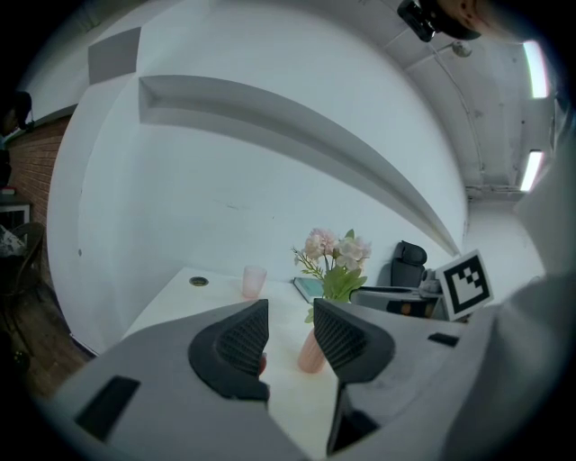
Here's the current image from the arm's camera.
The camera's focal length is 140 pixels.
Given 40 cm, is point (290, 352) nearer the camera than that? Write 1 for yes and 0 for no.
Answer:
1
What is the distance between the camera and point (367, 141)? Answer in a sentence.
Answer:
Along the camera's viewing axis, point (367, 141) is 51.5 cm out.
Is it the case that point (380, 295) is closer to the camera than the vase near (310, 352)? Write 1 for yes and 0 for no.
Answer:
1
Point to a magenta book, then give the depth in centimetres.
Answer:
There isn't a magenta book in this view.
